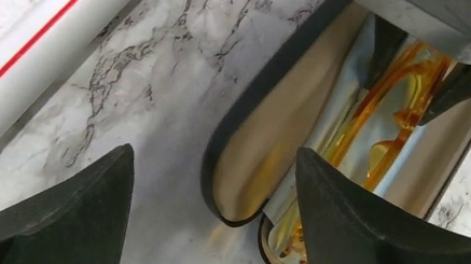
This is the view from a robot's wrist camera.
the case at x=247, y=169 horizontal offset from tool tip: right 0.013 m
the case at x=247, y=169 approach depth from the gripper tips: 0.013 m
